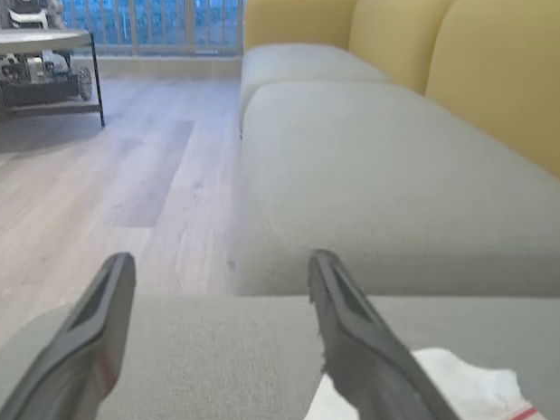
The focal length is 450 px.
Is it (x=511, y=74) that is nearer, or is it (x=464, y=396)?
(x=464, y=396)

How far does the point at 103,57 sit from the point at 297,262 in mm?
3560

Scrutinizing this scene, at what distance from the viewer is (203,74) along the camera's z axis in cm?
346.0

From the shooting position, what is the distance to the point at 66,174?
160.4cm

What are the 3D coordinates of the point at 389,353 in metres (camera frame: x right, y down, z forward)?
(0.018, 0.024, 0.077)

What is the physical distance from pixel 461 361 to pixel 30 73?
2.810 meters

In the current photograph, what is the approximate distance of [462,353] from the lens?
37.8 cm

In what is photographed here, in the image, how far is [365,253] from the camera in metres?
0.630

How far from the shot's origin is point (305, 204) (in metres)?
0.683

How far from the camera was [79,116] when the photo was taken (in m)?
2.295

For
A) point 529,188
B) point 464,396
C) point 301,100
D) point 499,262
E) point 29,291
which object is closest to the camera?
point 464,396

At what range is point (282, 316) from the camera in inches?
16.26

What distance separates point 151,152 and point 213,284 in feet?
3.171

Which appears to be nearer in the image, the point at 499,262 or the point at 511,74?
the point at 499,262

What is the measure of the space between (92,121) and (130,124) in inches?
8.49

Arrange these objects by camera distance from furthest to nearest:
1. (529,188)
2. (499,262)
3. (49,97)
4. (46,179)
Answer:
(49,97) → (46,179) → (529,188) → (499,262)

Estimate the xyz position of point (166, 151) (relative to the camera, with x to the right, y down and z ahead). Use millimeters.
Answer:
(-484, -251, 1843)

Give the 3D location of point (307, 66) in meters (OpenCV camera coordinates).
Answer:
(0.108, -0.580, 1.793)

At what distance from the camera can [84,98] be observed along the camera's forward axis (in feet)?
7.980

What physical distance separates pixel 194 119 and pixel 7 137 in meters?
0.932

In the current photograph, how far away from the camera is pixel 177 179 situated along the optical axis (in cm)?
158.9

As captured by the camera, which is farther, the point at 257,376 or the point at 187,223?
the point at 187,223

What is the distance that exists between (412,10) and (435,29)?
7.84 inches
